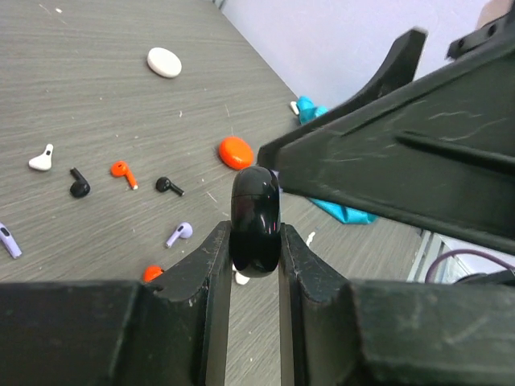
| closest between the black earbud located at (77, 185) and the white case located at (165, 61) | black earbud |
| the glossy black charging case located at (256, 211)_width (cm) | 2 |
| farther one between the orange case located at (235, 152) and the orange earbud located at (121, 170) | orange case |
